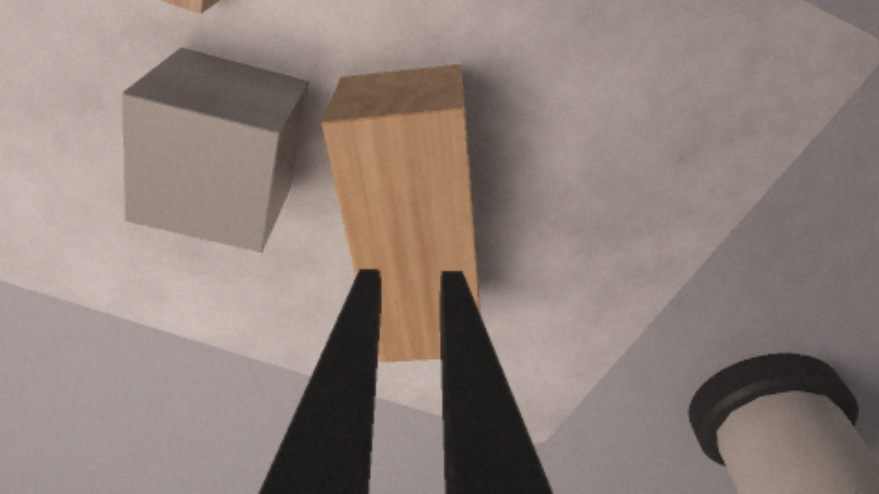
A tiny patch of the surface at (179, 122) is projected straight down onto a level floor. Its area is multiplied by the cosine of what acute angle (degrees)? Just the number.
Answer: 0
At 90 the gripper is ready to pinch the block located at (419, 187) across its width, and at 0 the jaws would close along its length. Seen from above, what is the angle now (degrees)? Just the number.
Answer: 82
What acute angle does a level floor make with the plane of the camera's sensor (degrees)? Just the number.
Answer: 35
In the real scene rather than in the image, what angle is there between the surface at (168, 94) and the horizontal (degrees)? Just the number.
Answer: 89
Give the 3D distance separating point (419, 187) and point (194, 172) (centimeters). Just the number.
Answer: 8.8
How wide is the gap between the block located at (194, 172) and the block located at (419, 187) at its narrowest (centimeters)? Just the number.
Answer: 1.5
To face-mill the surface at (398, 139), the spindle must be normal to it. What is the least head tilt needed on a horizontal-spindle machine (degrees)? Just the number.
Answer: 90
